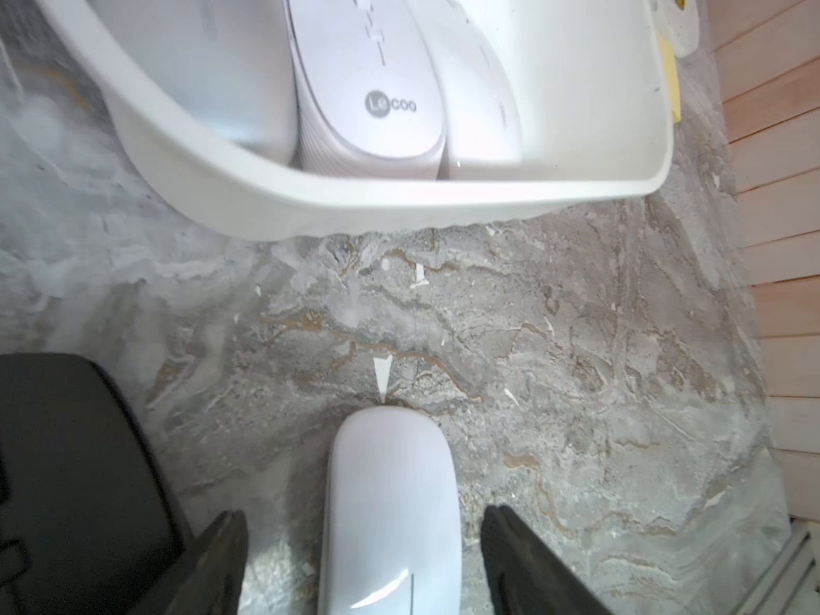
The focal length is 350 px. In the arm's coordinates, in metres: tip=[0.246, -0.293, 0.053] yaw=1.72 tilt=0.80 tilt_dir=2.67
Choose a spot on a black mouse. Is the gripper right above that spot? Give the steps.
Black mouse: at (8, 461)
Spot straight below the gripper: (324, 491)
Offset right in the image ≈ -0.077 m
Offset up in the image ≈ 0.020 m
Image right, in the arm's axes = (cos(yaw), sin(yaw)) = (cos(1.72), sin(1.72)) = (-0.149, 0.989)
Image up, in the arm's axes = (-sin(yaw), cos(yaw)) = (-0.989, -0.149)
Move = offset right × image right + offset up × image up = -0.077 × (-0.149, 0.989) + 0.020 × (-0.989, -0.149) = (-0.008, -0.079) m
Target = tip + move = (0.246, -0.293) + (-0.008, -0.079) = (0.238, -0.372) m
Distance to move = √((-0.008)² + (-0.079)²) = 0.079 m
Lined up (within 0.02 m)? 0.079 ≥ 0.02, so no
